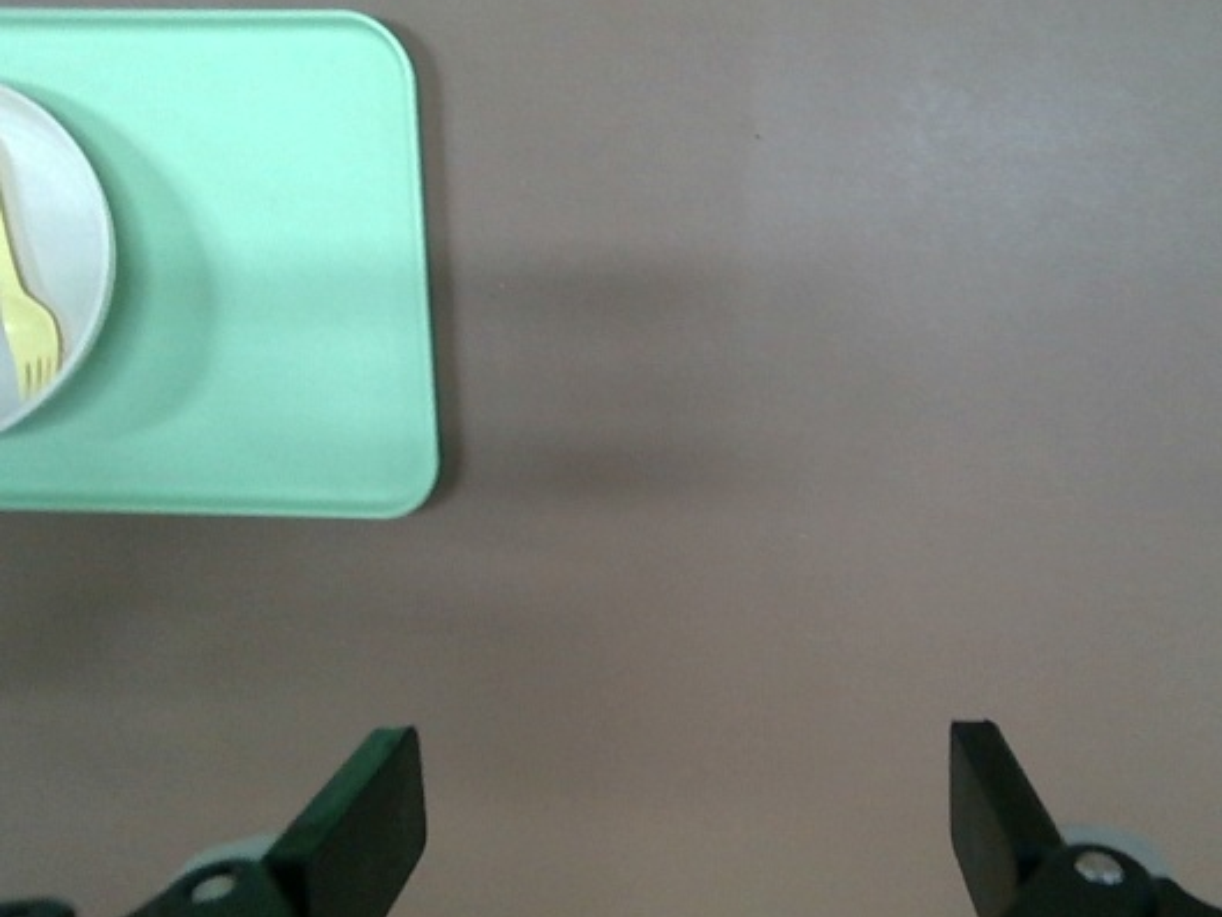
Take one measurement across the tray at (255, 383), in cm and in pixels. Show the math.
Real size ≈ 27.1 cm
Edge pixels: (218, 12), (218, 512)
Size in pixels = 512 - 12 = 500 px
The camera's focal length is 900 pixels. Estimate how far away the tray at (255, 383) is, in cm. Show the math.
Distance = focal length * real size / size in pixels = 900 * 27.1 / 500 = 48.8 cm
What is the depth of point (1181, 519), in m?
0.488
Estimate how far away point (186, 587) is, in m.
0.527
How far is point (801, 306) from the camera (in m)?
0.474
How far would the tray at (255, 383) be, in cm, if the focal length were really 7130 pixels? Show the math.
Distance = focal length * real size / size in pixels = 7130 * 27.1 / 500 = 386.4 cm
